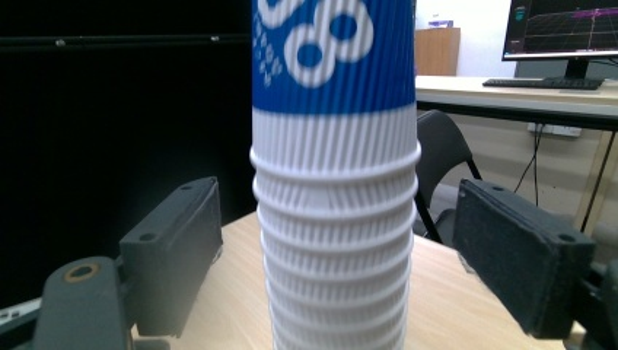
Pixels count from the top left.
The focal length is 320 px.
(1) How far does the camera sit from the surface at (x=483, y=165)?
Solution: Roughly 1.520 m
(2) How far does the camera sit from the surface at (x=175, y=26)?
Solution: Roughly 1.178 m
(3) How far does the camera sit from the surface at (x=569, y=162)?
Solution: Roughly 1.280 m
(4) How far does the camera sit from the surface at (x=171, y=204)?
Solution: Roughly 0.081 m
(5) How far does the camera sit from the surface at (x=147, y=325)?
Solution: Roughly 0.071 m
(6) How far does the camera sit from the surface at (x=427, y=305)?
Solution: Roughly 0.419 m
(7) Let me know the depth of the surface at (x=252, y=280).
Solution: Roughly 0.486 m
(8) The surface at (x=175, y=26) from the surface at (x=252, y=280), distance?
Solution: Roughly 1.077 m
